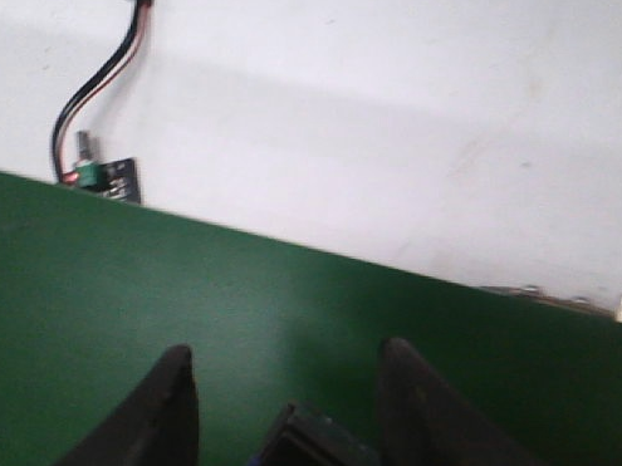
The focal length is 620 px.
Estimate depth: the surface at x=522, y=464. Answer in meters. About 0.076 m
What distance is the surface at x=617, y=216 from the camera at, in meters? About 0.263 m
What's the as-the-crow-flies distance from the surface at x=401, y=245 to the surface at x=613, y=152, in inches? About 3.8 in
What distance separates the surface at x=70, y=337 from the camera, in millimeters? About 210 mm
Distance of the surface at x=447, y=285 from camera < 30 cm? Yes
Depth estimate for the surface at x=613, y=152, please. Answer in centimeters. About 26.7 cm
